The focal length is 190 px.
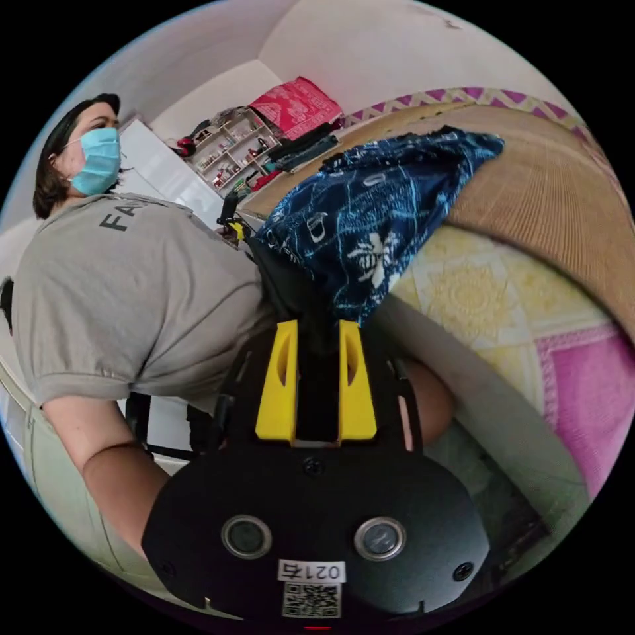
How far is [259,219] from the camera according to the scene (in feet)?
2.643

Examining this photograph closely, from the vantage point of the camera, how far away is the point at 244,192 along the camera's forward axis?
8.561ft

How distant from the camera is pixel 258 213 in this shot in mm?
894

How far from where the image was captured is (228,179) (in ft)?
8.906

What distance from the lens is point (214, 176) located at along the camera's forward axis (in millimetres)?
2611

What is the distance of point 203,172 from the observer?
8.064 feet
